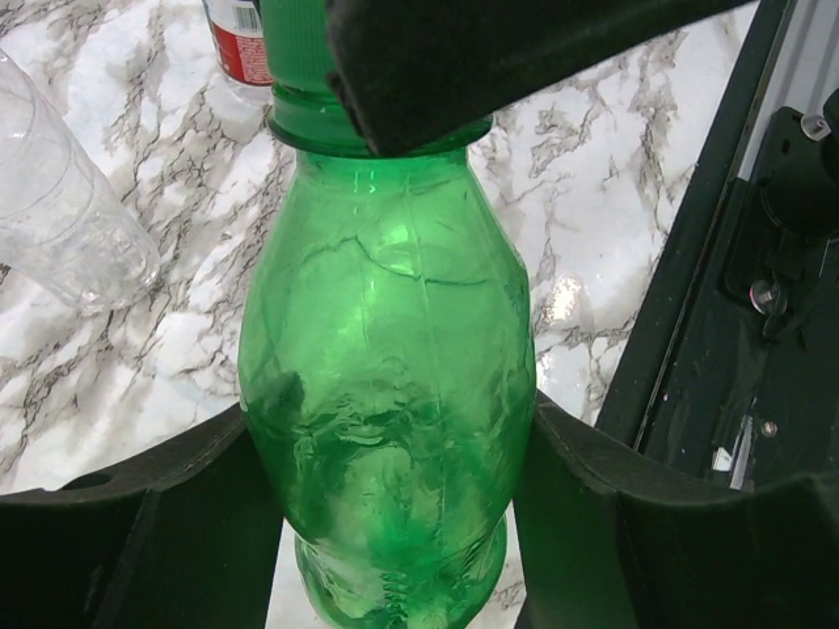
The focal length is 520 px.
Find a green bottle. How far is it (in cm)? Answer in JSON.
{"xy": [388, 367], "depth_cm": 8.2}
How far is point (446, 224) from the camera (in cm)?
8.3
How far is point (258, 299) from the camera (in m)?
0.09
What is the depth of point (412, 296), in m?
0.08
